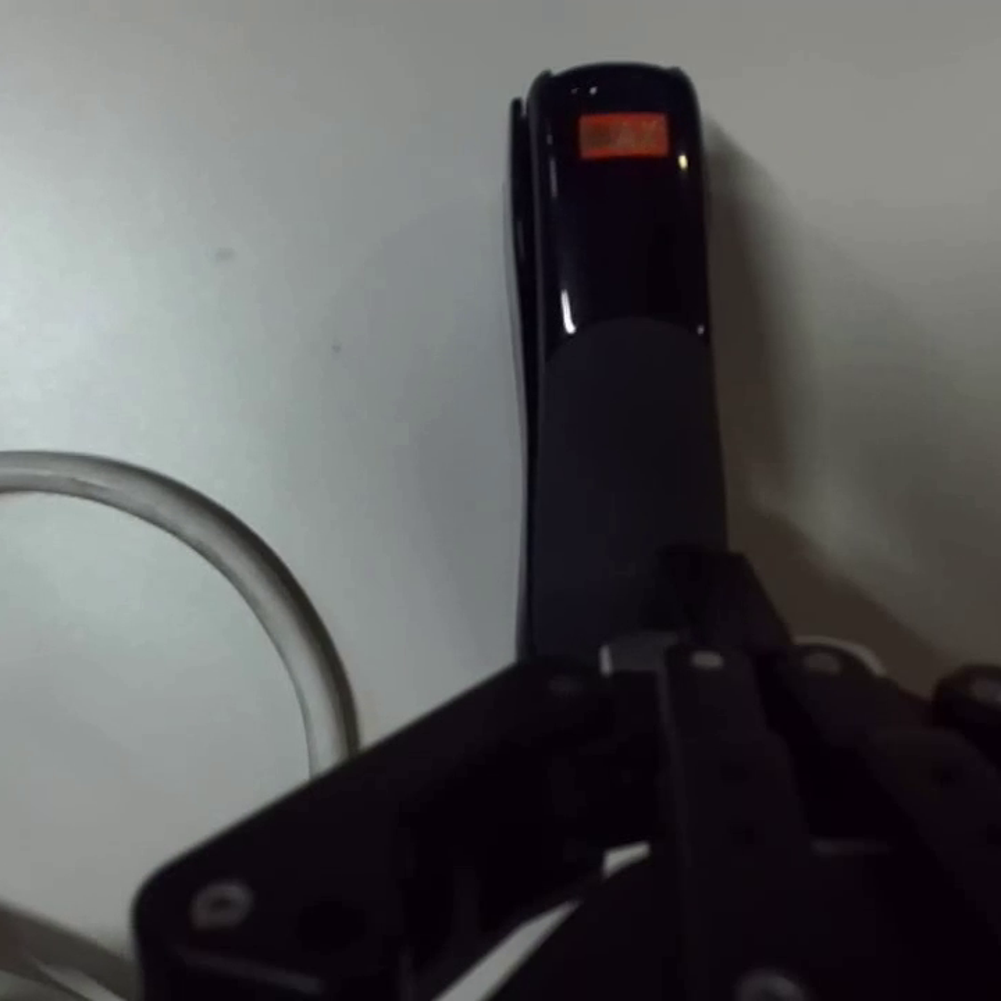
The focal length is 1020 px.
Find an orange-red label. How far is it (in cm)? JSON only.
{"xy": [627, 134], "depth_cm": 17.9}
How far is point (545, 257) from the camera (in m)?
0.180
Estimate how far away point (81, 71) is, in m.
0.210
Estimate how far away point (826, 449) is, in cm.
22.3
